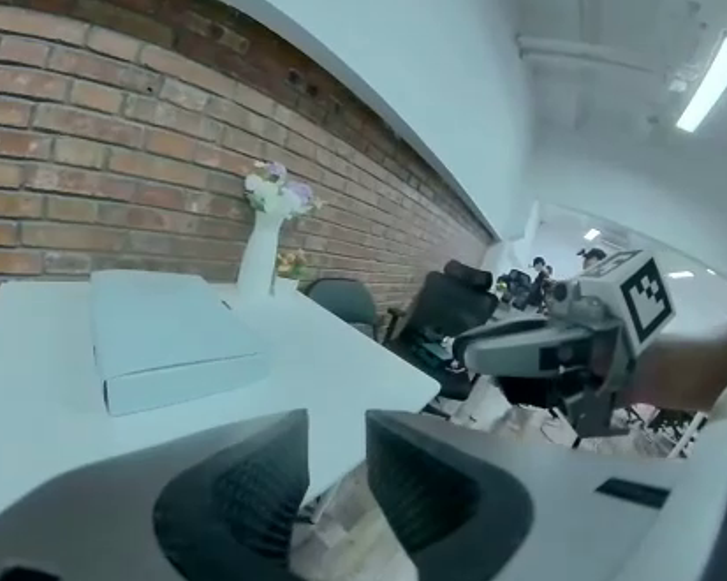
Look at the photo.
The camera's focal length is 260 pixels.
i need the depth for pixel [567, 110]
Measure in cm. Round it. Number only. 239
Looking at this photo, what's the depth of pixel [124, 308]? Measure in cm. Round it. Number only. 33
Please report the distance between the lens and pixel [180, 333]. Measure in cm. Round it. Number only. 34
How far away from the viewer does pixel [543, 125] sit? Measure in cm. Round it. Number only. 288
